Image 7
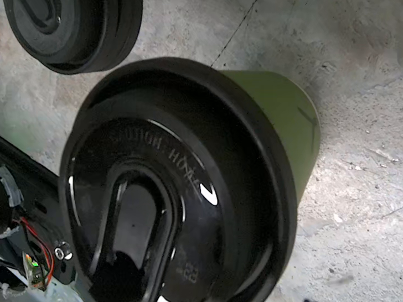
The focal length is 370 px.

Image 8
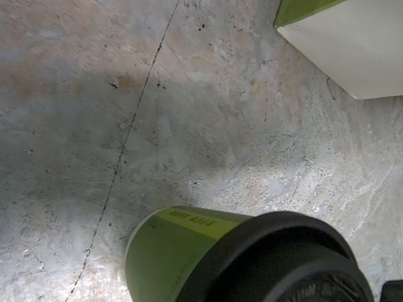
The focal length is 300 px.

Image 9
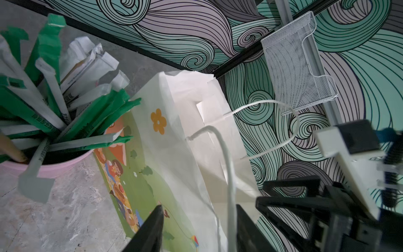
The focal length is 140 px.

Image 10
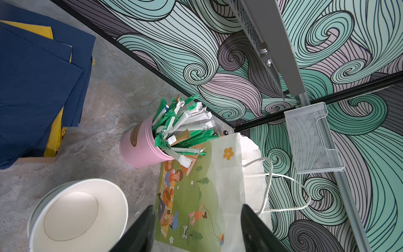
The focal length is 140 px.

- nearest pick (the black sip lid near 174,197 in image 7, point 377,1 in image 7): the black sip lid near 174,197 in image 7
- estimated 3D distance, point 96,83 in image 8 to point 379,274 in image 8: 12.8 inches
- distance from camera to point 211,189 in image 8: 8.3 inches
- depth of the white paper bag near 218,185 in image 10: 11.0 inches
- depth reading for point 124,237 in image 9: 11.8 inches
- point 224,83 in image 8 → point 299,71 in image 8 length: 2.8 inches
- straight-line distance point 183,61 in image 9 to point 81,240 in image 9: 23.9 inches
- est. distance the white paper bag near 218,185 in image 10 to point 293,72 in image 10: 12.5 inches
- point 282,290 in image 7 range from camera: 9.6 inches
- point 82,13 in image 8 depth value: 6.8 inches
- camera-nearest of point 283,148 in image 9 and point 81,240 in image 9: point 81,240 in image 9
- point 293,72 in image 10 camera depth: 13.9 inches
